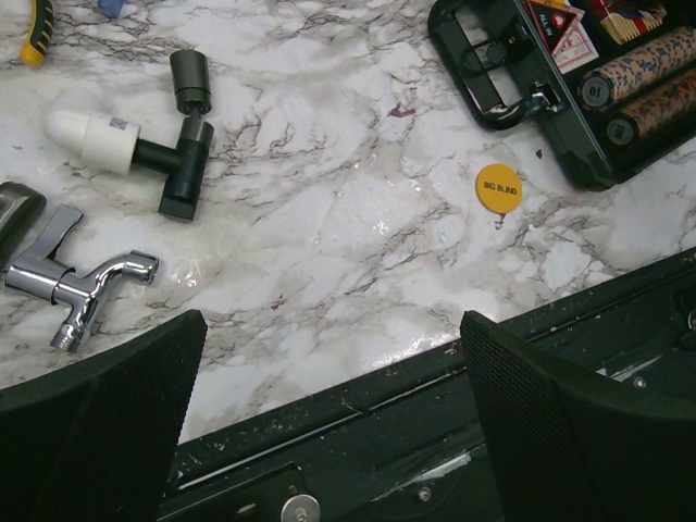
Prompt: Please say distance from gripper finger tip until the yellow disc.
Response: Approx. 303mm

